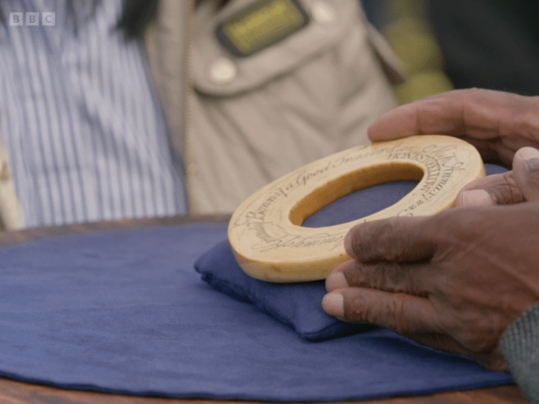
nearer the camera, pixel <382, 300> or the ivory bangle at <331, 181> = pixel <382, 300>
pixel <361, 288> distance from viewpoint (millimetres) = 472
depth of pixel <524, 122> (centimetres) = 57.1
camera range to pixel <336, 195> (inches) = 22.6
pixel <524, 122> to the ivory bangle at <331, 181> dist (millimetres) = 104
